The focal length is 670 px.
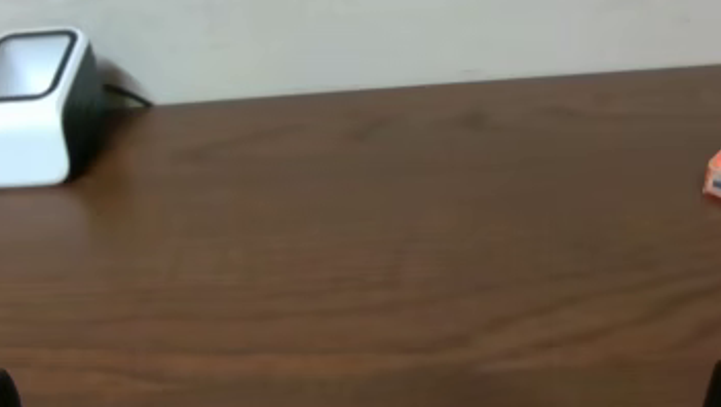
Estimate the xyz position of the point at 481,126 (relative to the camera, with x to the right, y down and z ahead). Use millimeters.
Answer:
(97, -62, 535)

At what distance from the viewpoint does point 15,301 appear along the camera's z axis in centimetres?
38.2

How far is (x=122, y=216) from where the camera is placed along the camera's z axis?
1.479ft

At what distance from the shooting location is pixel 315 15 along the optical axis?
0.564 m

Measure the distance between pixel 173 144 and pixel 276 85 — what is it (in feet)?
0.367

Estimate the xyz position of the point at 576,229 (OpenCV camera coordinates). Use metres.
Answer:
(0.132, 0.016, 0.411)

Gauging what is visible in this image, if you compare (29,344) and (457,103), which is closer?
(29,344)

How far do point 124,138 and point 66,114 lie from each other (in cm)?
8.4

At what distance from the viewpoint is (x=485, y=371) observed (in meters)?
0.320

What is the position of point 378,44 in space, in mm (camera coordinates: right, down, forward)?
(16, -140, 585)

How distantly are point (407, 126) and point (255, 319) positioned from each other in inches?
9.48

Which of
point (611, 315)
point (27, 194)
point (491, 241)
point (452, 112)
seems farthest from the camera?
point (452, 112)

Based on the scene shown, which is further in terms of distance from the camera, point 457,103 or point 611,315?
point 457,103

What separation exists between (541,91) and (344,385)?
36.7cm

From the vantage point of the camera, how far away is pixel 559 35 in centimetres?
59.1

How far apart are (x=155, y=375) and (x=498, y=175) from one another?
0.265 metres

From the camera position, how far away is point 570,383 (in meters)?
0.311

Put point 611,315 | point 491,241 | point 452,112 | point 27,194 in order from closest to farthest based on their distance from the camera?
point 611,315 < point 491,241 < point 27,194 < point 452,112

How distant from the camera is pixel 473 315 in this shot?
0.352 m

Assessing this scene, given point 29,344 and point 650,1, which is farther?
point 650,1

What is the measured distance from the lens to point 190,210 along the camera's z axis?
0.450 metres

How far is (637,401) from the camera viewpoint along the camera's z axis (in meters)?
0.300

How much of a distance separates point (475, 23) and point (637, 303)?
31.3 centimetres
